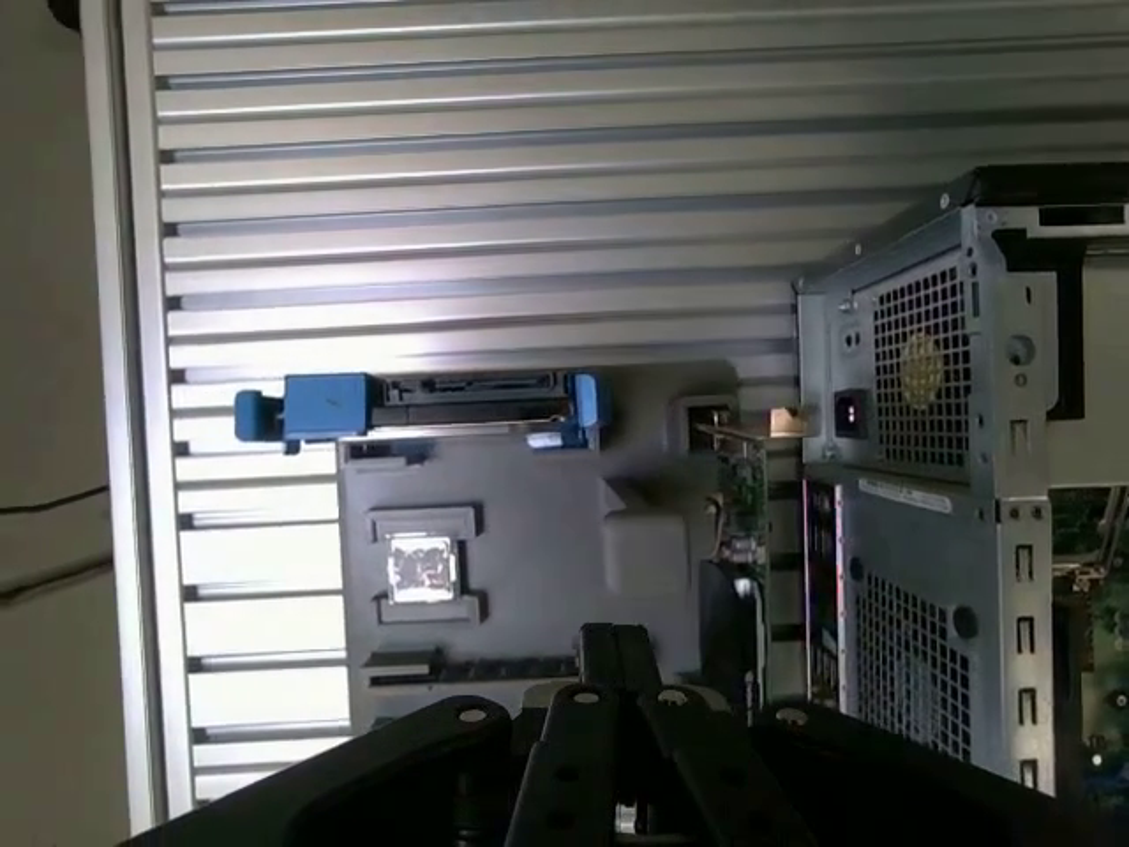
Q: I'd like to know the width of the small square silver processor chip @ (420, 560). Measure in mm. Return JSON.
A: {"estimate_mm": 35}
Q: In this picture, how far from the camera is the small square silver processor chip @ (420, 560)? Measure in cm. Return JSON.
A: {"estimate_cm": 35.9}
